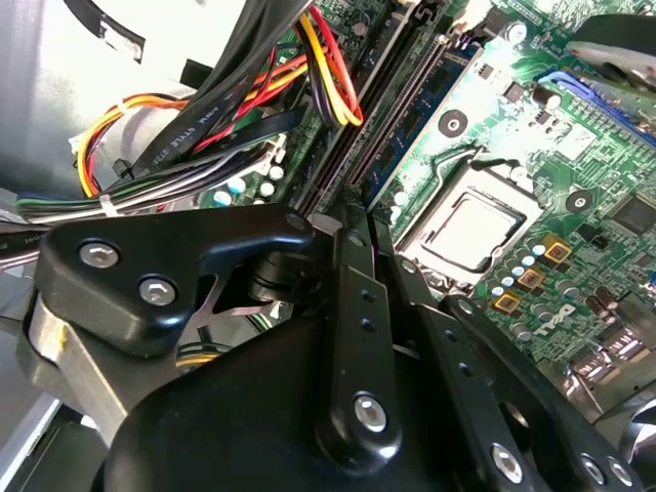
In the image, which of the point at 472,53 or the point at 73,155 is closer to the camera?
the point at 472,53

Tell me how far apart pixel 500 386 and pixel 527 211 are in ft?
0.362

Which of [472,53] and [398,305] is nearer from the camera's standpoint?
[398,305]

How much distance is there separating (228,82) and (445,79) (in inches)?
3.43

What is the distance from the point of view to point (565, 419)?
0.289 feet

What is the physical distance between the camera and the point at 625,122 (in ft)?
0.507

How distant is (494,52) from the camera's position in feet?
0.502

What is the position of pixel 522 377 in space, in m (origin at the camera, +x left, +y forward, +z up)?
(-0.047, 0.098, -0.032)

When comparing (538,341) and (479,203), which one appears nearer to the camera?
(479,203)

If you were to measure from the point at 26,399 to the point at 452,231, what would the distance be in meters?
0.175

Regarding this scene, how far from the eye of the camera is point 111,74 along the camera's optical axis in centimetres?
17.8

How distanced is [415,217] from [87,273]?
147 millimetres

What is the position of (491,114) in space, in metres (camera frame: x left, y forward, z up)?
(-0.068, 0.166, 0.053)

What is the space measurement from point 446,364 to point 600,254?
168 millimetres

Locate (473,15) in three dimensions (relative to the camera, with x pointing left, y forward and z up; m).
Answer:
(-0.048, 0.133, 0.075)

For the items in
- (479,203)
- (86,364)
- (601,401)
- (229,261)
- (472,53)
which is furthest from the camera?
(601,401)

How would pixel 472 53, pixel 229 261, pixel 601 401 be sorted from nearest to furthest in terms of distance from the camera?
pixel 229 261
pixel 472 53
pixel 601 401

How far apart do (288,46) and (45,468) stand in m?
0.221

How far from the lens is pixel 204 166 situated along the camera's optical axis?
0.125 metres

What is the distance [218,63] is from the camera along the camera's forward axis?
102 millimetres

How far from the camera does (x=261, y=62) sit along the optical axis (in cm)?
9.8

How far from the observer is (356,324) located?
0.274 ft

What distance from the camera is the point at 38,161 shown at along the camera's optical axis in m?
0.199
